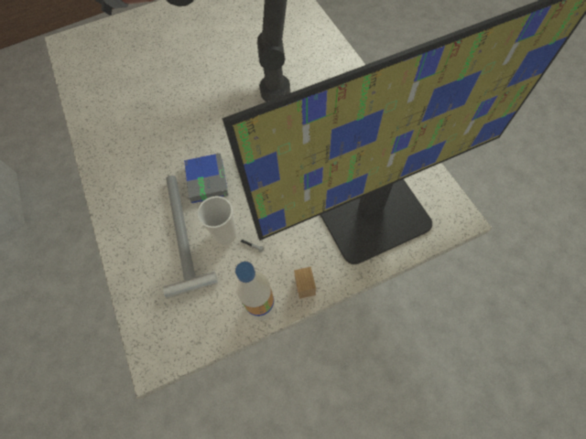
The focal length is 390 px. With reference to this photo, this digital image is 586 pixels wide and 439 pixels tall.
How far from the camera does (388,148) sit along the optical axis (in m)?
0.633

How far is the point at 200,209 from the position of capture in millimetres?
790

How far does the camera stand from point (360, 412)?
1480 millimetres

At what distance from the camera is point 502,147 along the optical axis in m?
1.981

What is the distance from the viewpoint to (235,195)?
0.930 m

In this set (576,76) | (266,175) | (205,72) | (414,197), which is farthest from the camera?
(576,76)

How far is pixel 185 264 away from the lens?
2.724 feet

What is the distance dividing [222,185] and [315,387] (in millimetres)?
993

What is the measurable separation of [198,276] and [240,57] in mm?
674

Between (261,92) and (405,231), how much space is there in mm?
524

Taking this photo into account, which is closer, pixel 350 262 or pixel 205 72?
pixel 350 262

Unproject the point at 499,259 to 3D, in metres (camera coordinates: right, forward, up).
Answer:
(0.914, 1.723, -0.176)

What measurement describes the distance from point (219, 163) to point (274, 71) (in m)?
0.269

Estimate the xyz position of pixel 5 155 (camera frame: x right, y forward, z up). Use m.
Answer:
(-1.538, 2.084, 0.341)

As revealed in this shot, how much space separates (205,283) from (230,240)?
0.108 metres

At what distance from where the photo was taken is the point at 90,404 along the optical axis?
5.015ft

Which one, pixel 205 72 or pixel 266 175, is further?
pixel 205 72

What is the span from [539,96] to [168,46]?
1.967 metres

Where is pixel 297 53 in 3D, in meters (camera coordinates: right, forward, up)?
(0.012, 1.132, 0.483)

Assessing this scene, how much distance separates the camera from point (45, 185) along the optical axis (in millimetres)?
1991

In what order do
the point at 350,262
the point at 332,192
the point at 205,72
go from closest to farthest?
the point at 332,192, the point at 350,262, the point at 205,72

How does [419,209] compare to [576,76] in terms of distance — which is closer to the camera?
[419,209]

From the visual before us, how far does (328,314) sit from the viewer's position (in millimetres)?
1647
